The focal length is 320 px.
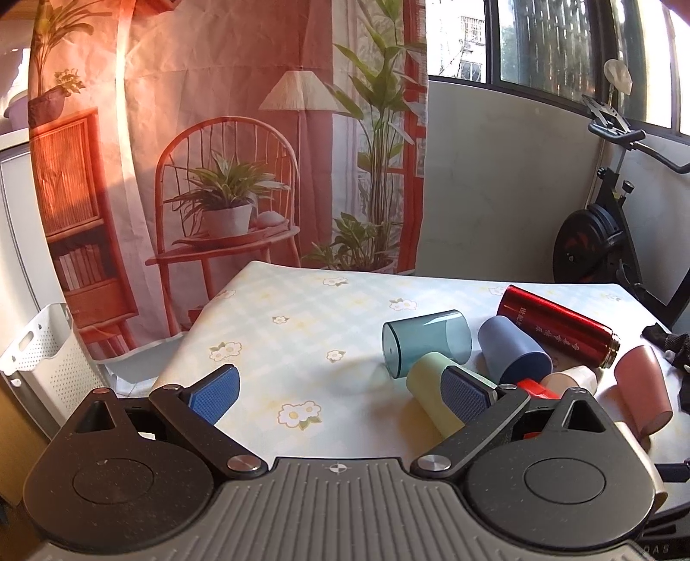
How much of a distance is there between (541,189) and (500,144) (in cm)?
32.0

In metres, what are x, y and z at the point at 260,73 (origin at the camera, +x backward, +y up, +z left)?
(-0.699, 0.582, 0.210)

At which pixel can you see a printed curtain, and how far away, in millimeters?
(216, 130), 719 millimeters

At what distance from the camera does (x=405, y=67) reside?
88.5 centimetres

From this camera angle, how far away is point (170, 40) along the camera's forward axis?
1.749 feet

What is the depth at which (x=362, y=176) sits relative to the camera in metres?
1.01

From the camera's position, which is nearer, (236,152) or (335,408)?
(335,408)

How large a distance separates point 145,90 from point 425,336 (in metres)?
0.81

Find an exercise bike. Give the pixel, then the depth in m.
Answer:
(604, 242), 0.976 m

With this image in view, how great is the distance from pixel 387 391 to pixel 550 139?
5.142 feet

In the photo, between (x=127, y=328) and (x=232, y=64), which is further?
(x=127, y=328)

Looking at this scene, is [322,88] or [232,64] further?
[322,88]

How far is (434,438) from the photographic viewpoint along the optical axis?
0.29m

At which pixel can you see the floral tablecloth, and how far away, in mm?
[302, 337], 442 mm

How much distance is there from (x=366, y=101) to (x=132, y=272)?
0.86m

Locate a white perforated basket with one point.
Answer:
(39, 367)

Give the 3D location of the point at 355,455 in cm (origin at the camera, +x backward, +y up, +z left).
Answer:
(-27.8, -15.5, -1.6)

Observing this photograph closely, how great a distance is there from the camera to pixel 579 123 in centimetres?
112.5

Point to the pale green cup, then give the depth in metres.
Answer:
(431, 389), 0.294 metres

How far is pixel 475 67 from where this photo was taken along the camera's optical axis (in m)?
1.20

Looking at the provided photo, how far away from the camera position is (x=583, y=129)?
1134 mm

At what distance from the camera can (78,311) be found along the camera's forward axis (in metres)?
0.68
